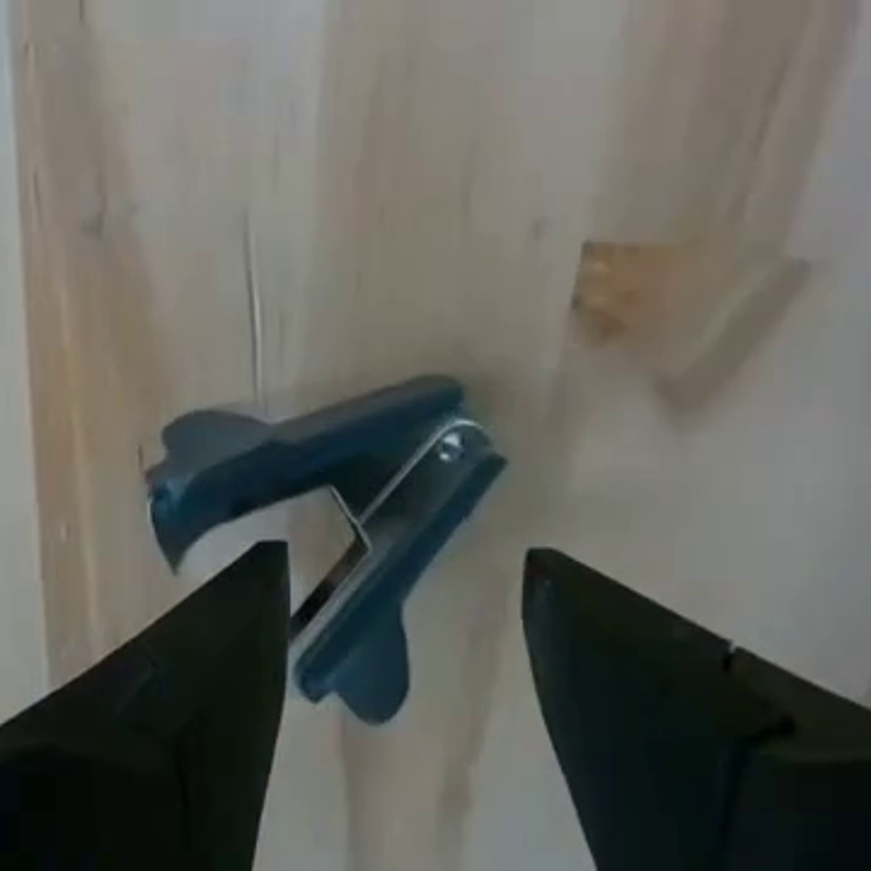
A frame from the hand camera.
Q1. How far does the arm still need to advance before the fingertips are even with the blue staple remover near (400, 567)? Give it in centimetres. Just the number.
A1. 2.3

